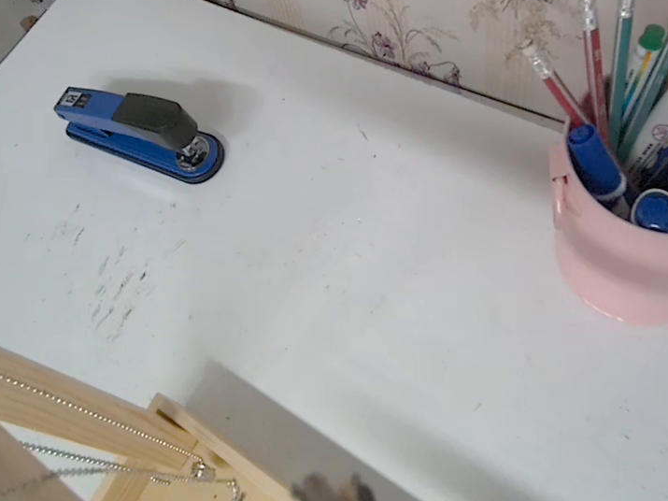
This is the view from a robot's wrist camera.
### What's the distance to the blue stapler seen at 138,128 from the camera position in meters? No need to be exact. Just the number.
0.47

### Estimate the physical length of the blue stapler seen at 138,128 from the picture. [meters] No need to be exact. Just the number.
0.15

